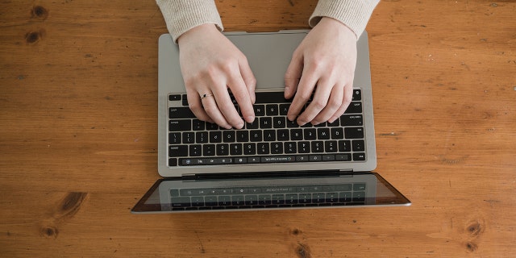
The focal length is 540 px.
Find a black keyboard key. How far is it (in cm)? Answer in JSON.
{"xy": [271, 97], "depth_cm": 73.5}
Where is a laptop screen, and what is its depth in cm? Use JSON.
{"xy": [269, 194], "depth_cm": 67.6}
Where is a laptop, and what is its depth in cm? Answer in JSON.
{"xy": [264, 143], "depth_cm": 72.5}
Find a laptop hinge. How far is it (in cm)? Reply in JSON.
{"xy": [266, 174], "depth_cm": 72.3}
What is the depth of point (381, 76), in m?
0.773
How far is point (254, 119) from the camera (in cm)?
72.8
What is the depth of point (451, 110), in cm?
76.6
